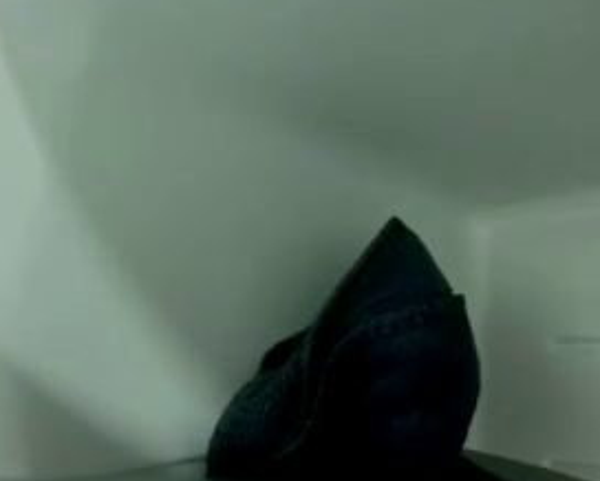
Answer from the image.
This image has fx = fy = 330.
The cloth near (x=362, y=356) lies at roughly 8.9 centimeters from the camera.
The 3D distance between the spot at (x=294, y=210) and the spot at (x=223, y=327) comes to 4.0 centimeters.
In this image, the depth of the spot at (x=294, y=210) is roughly 10.6 centimeters.
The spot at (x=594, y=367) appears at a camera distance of 9.8 centimeters.
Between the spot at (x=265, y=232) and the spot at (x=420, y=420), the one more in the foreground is the spot at (x=420, y=420).
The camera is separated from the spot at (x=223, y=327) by 9.0 centimeters.
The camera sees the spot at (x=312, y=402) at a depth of 9.0 centimeters.
